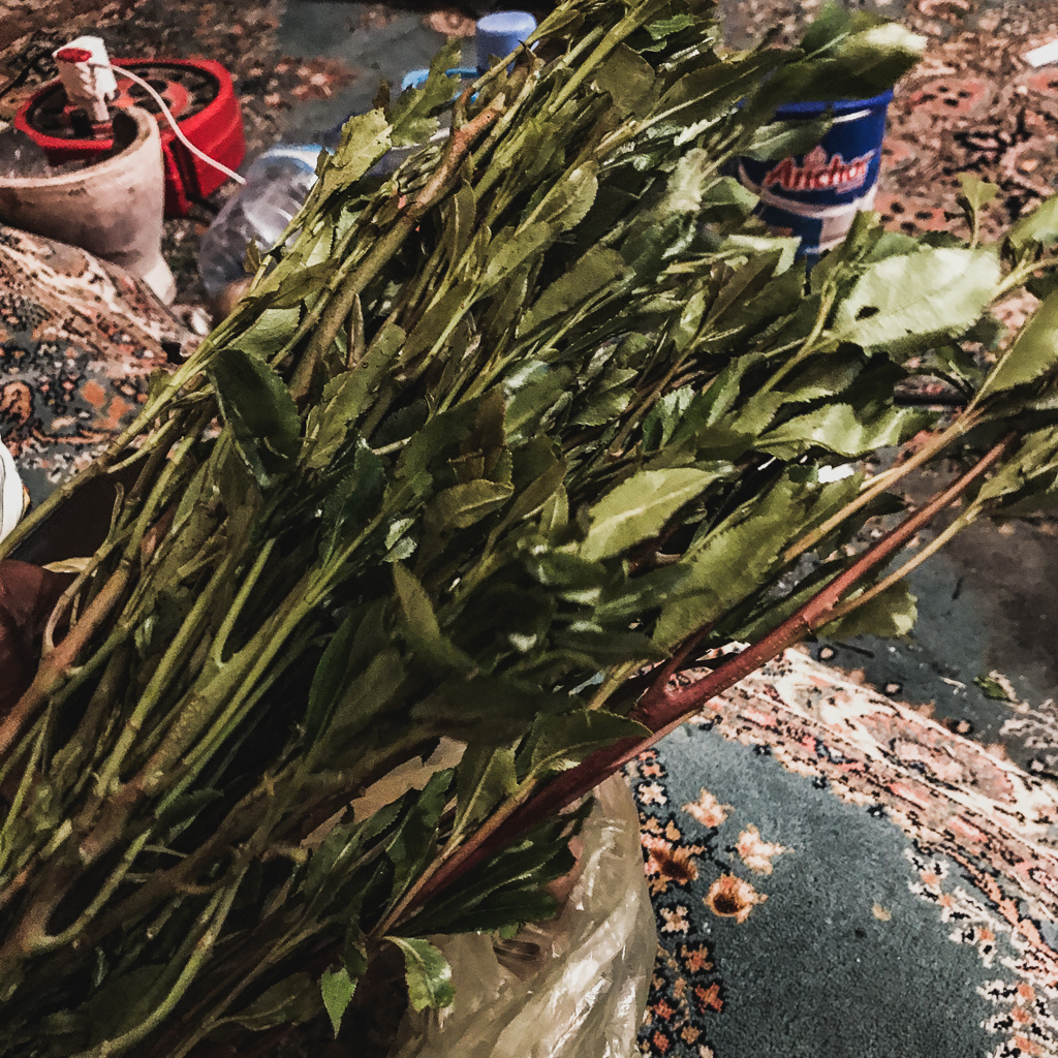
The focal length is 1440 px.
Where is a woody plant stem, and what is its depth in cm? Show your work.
Pixel: (697, 692)
Opposite edges: (417, 899), (1010, 442)
Size in the image = sqrt((1010 - 417)^2 + (899 - 442)^2) = 749 px
Real size ≈ 30.8 cm
Depth = focal length * real size / size in the image = 1440 * 30.8 / 749 = 59.2 cm
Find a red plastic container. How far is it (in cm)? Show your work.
Pixel: (186, 105)
Opposite edges: (17, 115), (241, 129)
Size in the image = sqrt((241 - 17)^2 + (129 - 115)^2) = 224 px
Real size ≈ 20.4 cm
Depth = focal length * real size / size in the image = 1440 * 20.4 / 224 = 131.1 cm
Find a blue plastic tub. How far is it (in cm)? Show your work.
Pixel: (823, 174)
Opposite edges: (777, 232), (889, 91)
Size in the image = sqrt((889 - 777)^2 + (232 - 91)^2) = 180 px
Real size ≈ 12.7 cm
Depth = focal length * real size / size in the image = 1440 * 12.7 / 180 = 101.6 cm
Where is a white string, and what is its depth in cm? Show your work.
Pixel: (174, 122)
Opposite edges: (95, 62), (244, 183)
Size in the image = sqrt((244 - 95)^2 + (183 - 62)^2) = 192 px
Real size ≈ 16.0 cm
Depth = focal length * real size / size in the image = 1440 * 16.0 / 192 = 120.0 cm
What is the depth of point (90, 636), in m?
0.602
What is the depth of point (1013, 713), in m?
1.026
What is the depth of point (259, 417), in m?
0.557
